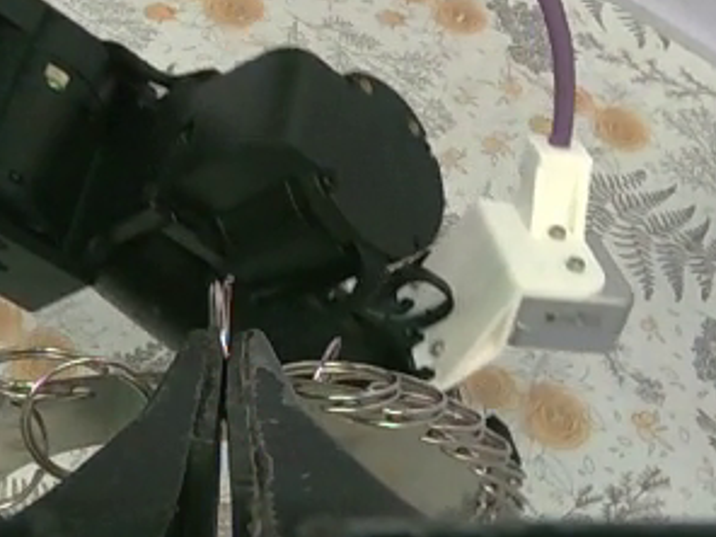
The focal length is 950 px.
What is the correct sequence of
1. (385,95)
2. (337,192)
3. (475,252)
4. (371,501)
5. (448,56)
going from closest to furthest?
(371,501)
(337,192)
(385,95)
(475,252)
(448,56)

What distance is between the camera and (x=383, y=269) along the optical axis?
265 mm

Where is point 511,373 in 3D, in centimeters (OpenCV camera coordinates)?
(8.7, 6.0, 56.6)

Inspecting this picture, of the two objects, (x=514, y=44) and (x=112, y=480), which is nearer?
(x=112, y=480)

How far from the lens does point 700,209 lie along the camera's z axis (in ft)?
2.179

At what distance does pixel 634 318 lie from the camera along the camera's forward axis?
60.4 centimetres

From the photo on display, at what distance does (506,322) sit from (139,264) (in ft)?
0.401

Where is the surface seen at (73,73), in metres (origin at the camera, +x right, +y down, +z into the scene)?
(-0.085, -0.058, 0.272)

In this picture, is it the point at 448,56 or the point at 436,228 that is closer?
the point at 436,228

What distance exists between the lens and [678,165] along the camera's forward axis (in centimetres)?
68.2

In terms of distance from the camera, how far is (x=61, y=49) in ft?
0.889

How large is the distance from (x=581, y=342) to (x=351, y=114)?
0.130 meters

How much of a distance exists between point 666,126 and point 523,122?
0.106 m

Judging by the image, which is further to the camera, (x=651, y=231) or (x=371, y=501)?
(x=651, y=231)

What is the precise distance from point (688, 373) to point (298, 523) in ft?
1.812

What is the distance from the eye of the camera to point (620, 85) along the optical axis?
715 millimetres

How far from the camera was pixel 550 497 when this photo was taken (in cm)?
52.9

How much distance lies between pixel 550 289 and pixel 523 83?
0.410 metres

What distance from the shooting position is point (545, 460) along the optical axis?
54.0 cm

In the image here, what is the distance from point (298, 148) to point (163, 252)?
0.065 m

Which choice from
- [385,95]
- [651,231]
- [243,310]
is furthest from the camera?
[651,231]

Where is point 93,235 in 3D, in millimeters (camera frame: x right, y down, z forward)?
(-79, -10, 277)

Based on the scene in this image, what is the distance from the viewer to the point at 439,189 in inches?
11.00
